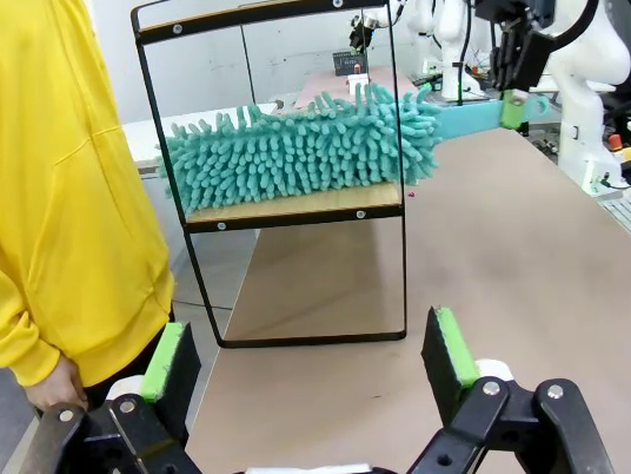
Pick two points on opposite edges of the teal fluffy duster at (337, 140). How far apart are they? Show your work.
Actual size: about 24.5 cm
Edge pixels: (172, 162), (436, 128)
Size in the image = sqrt((436 - 172)^2 + (162 - 128)^2) = 266 px
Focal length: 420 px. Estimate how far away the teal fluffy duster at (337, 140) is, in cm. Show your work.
Distance from the camera = focal length * actual size / size in the image = 420 * 24.5 / 266 = 38.7 cm
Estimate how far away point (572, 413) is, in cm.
7.9
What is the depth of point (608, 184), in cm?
84.5
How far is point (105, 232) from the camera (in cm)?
56.9
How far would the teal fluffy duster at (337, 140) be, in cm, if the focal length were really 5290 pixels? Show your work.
Distance from the camera = focal length * actual size / size in the image = 5290 * 24.5 / 266 = 487.2 cm
